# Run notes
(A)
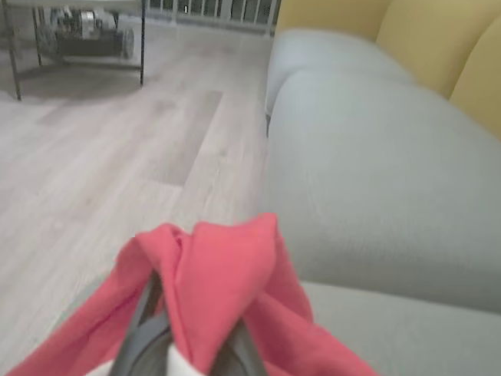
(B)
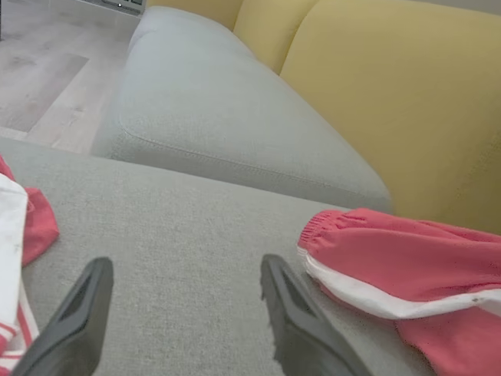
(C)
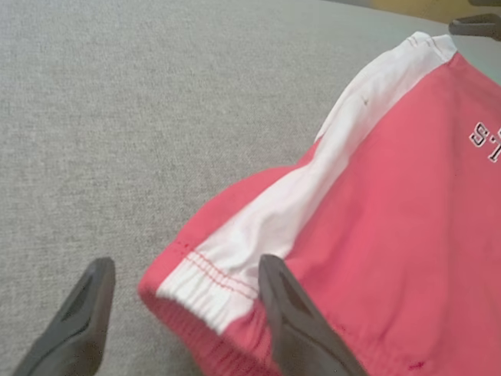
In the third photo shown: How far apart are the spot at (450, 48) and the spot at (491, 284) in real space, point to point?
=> approximately 21 centimetres
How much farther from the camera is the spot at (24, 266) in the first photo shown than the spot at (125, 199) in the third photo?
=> 67 centimetres
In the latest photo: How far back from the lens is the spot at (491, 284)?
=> approximately 15 centimetres
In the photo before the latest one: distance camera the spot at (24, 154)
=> approximately 36 centimetres
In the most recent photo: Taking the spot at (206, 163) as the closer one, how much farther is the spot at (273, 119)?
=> approximately 4 centimetres
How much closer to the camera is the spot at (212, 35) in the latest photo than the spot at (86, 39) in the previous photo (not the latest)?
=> 234 centimetres
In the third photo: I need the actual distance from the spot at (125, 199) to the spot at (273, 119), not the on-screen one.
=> approximately 10 centimetres
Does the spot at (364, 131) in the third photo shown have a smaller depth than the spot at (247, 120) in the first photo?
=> yes
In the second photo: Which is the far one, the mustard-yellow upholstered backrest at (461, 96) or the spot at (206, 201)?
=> the mustard-yellow upholstered backrest at (461, 96)
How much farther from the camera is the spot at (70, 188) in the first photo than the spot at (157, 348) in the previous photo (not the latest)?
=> 94 centimetres
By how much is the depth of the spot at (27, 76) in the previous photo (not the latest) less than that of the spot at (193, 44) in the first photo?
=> 186 centimetres
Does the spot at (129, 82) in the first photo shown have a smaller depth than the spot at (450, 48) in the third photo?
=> no
